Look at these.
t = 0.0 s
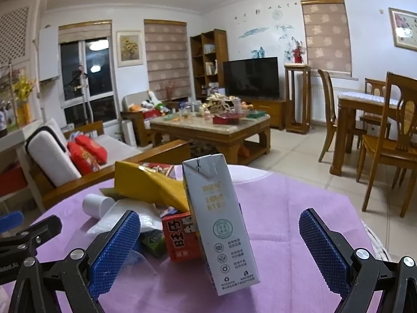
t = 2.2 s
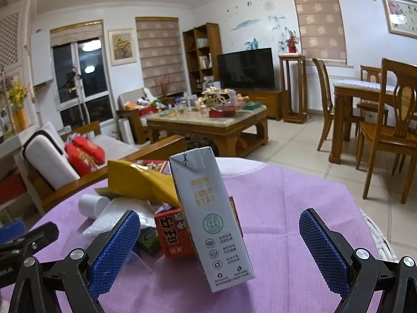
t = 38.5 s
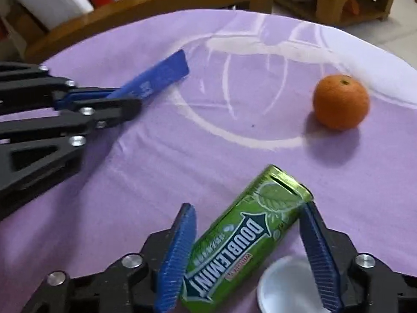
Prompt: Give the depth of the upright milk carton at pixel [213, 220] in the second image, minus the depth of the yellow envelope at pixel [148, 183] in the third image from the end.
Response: -100 millimetres

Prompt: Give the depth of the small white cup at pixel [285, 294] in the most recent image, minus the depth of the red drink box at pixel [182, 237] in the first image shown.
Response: -80 millimetres

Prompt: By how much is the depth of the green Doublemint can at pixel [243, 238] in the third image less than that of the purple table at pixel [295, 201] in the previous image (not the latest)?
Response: 141 millimetres

